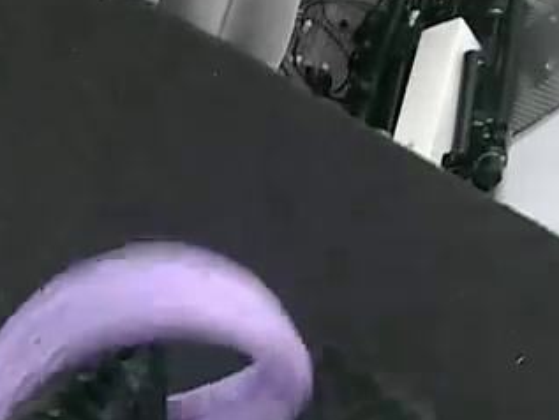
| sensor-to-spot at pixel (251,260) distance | 226 mm |
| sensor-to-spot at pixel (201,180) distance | 228 mm |
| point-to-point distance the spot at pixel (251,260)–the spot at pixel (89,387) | 119 mm |
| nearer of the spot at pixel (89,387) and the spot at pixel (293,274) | The spot at pixel (89,387) |
